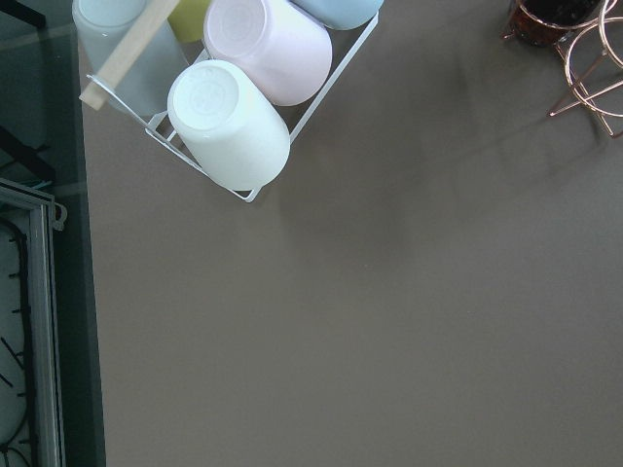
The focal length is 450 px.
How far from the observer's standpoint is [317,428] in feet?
1.34

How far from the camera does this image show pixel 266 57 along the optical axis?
0.30m

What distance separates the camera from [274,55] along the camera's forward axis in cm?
30.6

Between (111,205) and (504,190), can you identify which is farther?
(111,205)

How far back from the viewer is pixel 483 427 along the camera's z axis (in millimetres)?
391

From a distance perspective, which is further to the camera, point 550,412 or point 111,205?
point 111,205

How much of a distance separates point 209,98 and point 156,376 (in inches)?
10.86

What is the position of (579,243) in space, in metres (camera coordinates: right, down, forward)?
(0.239, 0.007, 0.403)

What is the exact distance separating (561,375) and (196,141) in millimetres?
355

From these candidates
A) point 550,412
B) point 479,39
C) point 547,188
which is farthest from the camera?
point 479,39

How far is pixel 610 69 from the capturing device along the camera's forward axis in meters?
0.42

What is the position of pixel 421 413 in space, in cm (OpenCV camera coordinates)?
(9.7, 15.7, 39.9)

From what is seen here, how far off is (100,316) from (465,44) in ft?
1.47

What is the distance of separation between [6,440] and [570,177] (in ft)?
4.61

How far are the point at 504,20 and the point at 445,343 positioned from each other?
31.7 centimetres

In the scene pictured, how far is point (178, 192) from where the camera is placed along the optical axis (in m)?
0.46

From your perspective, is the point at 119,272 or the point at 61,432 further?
the point at 61,432

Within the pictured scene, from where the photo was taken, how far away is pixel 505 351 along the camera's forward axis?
0.40m

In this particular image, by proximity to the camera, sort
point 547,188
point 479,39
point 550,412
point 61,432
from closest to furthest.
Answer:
point 550,412 → point 547,188 → point 479,39 → point 61,432

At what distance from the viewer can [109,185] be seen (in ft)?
1.53

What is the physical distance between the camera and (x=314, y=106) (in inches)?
17.69

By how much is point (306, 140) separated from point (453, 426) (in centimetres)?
29.7

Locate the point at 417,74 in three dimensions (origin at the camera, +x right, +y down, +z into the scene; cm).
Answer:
(10.3, -15.9, 44.4)
